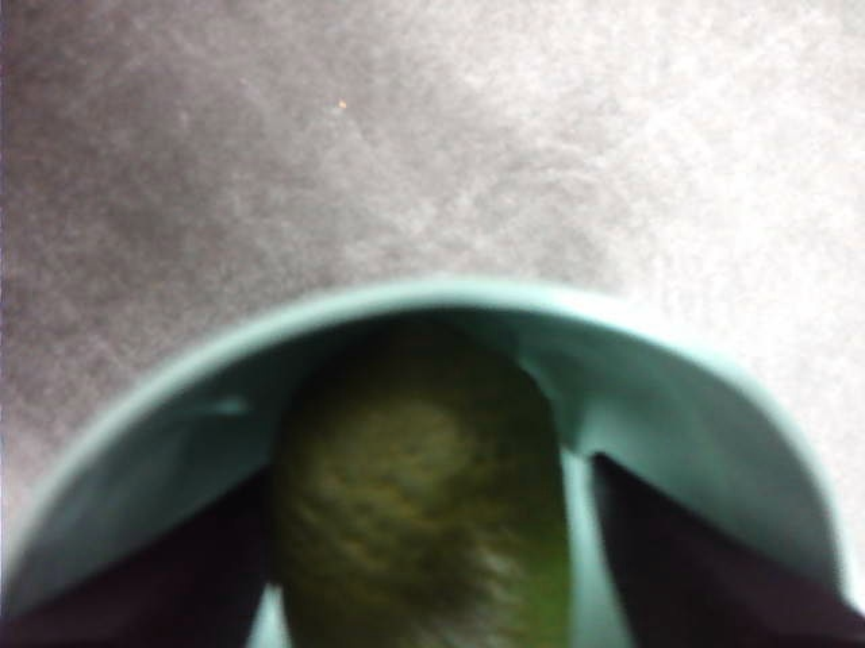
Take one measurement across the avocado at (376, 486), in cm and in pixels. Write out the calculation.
Real size ≈ 4.5 cm
Edges: (273, 486), (562, 486)
Size in the image = 562 − 273 = 289 px
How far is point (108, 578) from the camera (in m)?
0.079
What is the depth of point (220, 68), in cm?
11.5
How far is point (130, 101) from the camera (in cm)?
11.4
